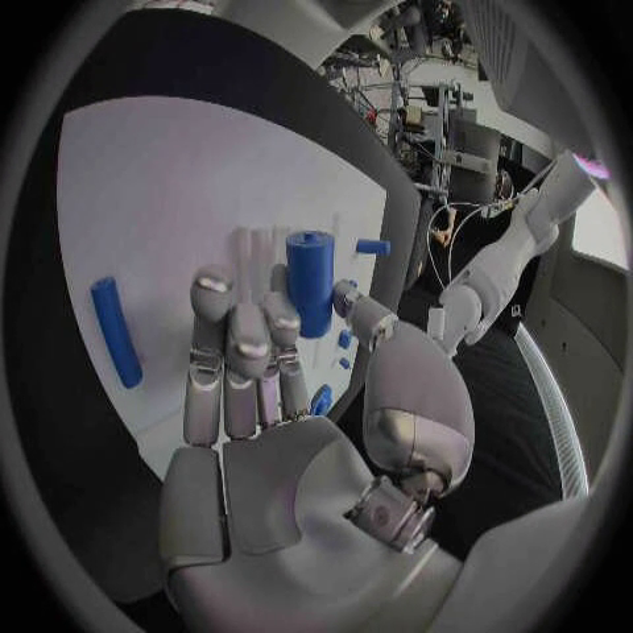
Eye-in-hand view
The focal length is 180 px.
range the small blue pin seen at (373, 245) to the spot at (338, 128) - 12.6 centimetres
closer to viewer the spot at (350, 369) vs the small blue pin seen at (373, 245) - the small blue pin seen at (373, 245)
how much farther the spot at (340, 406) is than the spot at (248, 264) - 35.2 centimetres
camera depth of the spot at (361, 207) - 23.4 centimetres
